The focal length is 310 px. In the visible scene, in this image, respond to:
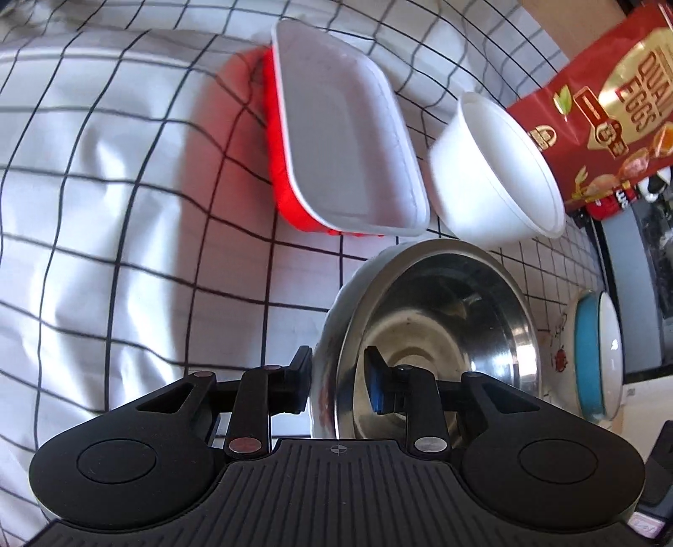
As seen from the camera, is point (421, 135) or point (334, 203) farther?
point (421, 135)

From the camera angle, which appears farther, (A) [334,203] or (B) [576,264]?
(B) [576,264]

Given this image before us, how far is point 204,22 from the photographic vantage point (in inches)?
7.72

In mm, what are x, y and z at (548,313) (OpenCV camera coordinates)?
(269, 47, 331)

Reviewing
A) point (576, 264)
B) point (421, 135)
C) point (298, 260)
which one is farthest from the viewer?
point (576, 264)

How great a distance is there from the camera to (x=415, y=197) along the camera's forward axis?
224 millimetres

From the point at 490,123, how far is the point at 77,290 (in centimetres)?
33.0

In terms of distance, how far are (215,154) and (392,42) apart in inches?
9.27

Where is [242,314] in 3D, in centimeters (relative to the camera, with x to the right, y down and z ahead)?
(-5.2, 2.1, 16.9)

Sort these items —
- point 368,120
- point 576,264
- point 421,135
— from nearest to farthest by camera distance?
1. point 368,120
2. point 421,135
3. point 576,264

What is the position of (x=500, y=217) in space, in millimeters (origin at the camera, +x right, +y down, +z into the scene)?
(121, -44, 207)

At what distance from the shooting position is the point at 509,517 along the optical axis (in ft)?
0.118

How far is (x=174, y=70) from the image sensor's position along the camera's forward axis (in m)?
0.136

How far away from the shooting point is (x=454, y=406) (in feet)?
0.281

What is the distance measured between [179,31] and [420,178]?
0.724 ft

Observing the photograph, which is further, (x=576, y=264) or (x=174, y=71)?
(x=576, y=264)

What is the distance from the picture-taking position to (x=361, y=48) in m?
0.239

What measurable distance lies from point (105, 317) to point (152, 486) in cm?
11.4

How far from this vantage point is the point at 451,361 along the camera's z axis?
190mm

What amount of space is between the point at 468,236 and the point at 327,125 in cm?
14.9

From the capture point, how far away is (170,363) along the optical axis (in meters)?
0.135

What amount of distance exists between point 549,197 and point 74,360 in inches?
15.45

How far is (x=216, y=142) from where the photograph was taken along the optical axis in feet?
0.508
